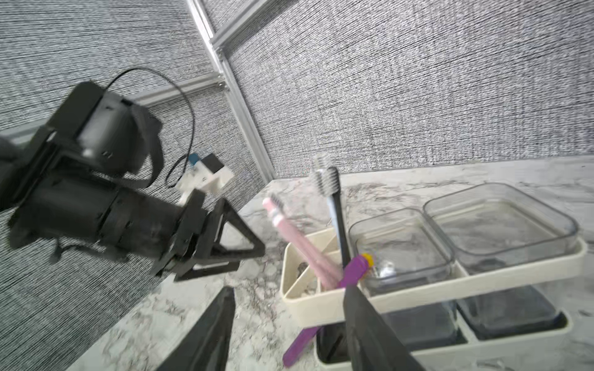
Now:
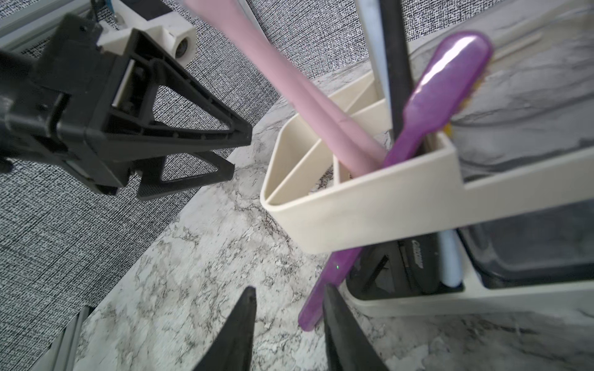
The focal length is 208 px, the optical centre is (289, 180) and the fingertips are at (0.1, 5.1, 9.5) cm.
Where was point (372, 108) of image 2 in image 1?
[334, 253]
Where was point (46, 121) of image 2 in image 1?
[186, 248]
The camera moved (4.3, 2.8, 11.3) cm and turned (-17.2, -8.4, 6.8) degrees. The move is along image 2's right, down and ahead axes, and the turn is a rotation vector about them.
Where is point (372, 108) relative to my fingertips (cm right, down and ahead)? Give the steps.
In image 1: (334, 253)
Lens distortion: small, but non-square pixels can throw off triangulation
Depth by eye ~ 9.7 cm
Right of the camera ~ 3.9 cm
Down from the camera ~ -3.1 cm
Offset = (right, down, depth) - fingertips = (3.9, -3.1, 9.7) - (0.1, 5.1, 9.5) = (3.8, -8.2, 0.2) cm
Is that point where the fingertips would close? no
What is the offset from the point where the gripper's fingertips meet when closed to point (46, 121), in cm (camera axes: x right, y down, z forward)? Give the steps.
In image 1: (186, 248)
Lens distortion: small
With the camera's turn undone = (186, 248) rotated by (17.2, 8.4, -6.8) degrees = (230, 190)
Shift in x = 230 - 46 = 184 px
Pixels from centre = 230 - 289 = -59 px
Depth = (focal length * move right - pixels from centre * move ahead) / shift = (208 * 4.3 - (-59) * 11.3) / 184 = (894.4 - (-666.7)) / 184 = 1561.1 / 184 = 8.5 cm
Right of the camera ~ -9.9 cm
Down from the camera ~ -2.2 cm
Offset = (right, down, depth) - fingertips = (-9.9, -2.2, 8.5) - (0.1, 5.1, 9.5) = (-10.0, -7.3, -1.0) cm
Is that point where the fingertips would close? no
